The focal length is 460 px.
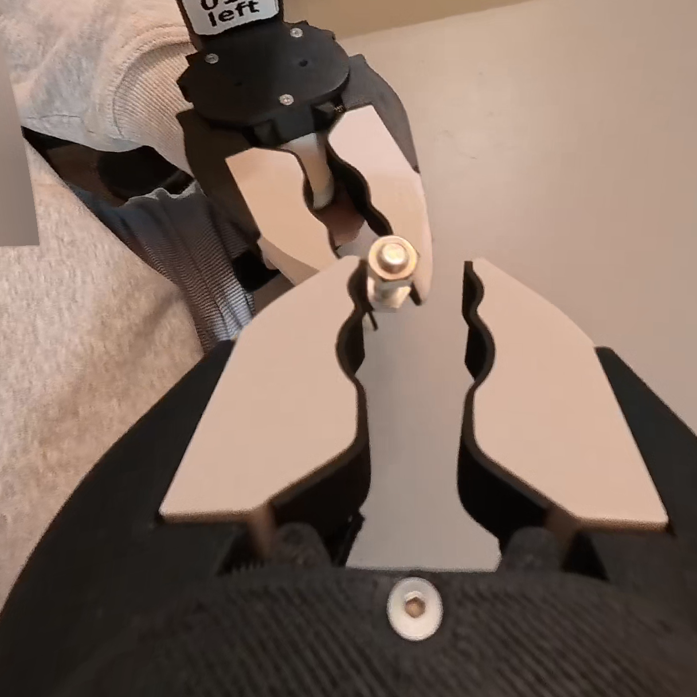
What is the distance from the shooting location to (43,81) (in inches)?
11.55

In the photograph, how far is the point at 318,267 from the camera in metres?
0.17

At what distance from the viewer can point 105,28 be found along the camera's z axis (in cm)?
27.2

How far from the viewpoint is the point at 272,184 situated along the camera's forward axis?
0.612 feet

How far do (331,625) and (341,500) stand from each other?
0.079ft

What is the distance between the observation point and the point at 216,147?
19.4 centimetres

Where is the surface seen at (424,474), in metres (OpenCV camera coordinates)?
(0.047, 0.071, 0.277)

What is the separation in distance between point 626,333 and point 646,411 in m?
0.24

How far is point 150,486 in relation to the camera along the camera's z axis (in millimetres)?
75

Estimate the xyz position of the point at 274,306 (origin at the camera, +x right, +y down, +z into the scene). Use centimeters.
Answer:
(-1.6, -1.1, 10.9)

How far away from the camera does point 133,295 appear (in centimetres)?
31.5

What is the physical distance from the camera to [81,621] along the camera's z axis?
62mm

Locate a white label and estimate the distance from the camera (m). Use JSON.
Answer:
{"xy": [227, 4], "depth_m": 0.185}

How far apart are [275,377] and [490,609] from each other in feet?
0.17
